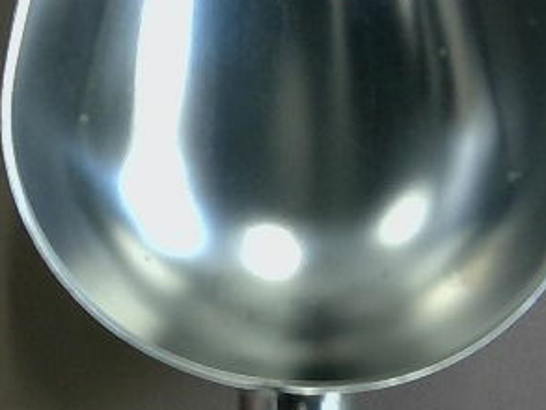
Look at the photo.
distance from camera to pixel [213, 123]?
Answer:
17.0 centimetres
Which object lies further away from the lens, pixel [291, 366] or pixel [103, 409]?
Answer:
Pixel [103, 409]
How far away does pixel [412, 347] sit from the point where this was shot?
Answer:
16.2 centimetres
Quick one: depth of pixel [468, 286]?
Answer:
16.7 centimetres
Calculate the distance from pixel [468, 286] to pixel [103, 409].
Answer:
7.8 centimetres
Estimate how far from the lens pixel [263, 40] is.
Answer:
17.3 centimetres
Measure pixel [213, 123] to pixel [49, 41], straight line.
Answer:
3.5 centimetres
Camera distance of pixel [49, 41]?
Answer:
16.0 centimetres
